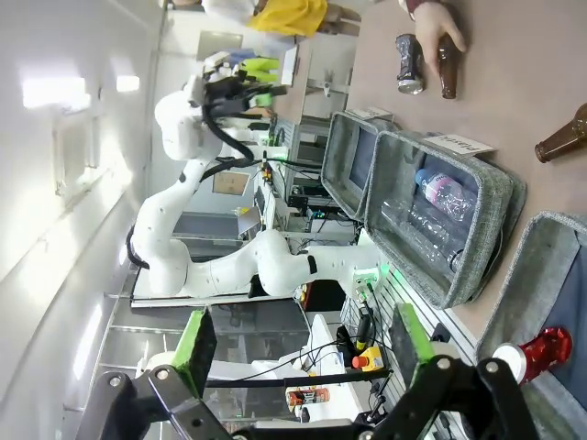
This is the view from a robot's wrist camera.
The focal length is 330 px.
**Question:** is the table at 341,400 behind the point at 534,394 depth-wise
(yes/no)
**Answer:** yes

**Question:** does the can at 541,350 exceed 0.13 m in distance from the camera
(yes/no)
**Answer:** yes

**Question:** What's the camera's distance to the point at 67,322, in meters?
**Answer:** 2.318 m

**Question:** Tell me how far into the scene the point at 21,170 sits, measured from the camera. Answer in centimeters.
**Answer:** 171.3 cm

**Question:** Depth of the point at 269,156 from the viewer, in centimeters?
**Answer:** 243.4 cm

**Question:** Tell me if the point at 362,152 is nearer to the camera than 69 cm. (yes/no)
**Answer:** no

